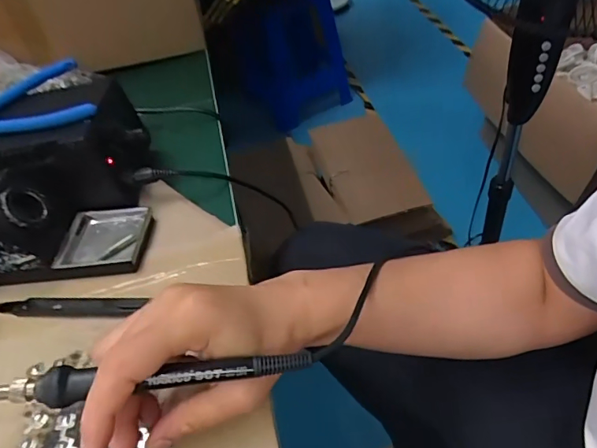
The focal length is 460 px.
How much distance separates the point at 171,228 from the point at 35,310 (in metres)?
0.124

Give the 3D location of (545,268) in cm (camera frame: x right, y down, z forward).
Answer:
(20.9, 3.8, 36.3)

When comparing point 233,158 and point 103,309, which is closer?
point 103,309

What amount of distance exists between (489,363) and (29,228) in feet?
1.320

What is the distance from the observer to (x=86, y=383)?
26.3cm

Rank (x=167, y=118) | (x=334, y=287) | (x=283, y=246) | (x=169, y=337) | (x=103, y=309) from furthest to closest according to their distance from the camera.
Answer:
(x=283, y=246) > (x=167, y=118) > (x=103, y=309) > (x=334, y=287) > (x=169, y=337)

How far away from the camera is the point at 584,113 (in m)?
1.228

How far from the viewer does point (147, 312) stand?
11.04 inches

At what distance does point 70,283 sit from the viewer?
1.399 ft

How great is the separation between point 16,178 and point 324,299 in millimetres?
298

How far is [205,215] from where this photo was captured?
456mm

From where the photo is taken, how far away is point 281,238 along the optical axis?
1.135 meters

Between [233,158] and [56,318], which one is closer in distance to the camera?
[56,318]

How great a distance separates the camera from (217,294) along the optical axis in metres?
0.284

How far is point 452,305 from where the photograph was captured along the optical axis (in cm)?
33.9

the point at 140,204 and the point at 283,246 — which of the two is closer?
the point at 140,204

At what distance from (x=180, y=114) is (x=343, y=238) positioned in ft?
2.231

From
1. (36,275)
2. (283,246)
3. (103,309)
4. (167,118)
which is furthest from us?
(283,246)

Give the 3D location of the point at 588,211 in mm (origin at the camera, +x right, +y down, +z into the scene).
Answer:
(224, -10, 330)

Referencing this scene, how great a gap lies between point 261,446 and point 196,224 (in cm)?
22.3

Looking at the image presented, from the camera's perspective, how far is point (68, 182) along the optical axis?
0.448 metres

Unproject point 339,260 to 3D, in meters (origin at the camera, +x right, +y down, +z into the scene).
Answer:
(0.115, 0.100, 1.219)

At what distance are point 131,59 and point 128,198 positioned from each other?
45.3cm
